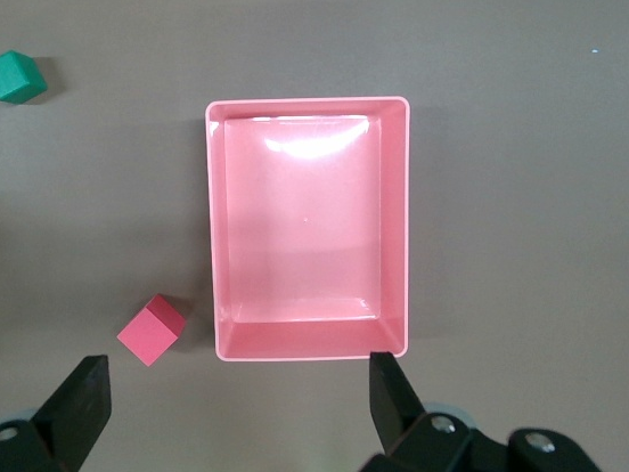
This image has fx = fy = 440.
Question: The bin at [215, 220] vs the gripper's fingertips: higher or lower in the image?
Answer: Higher

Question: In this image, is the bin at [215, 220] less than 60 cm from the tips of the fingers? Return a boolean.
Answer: True

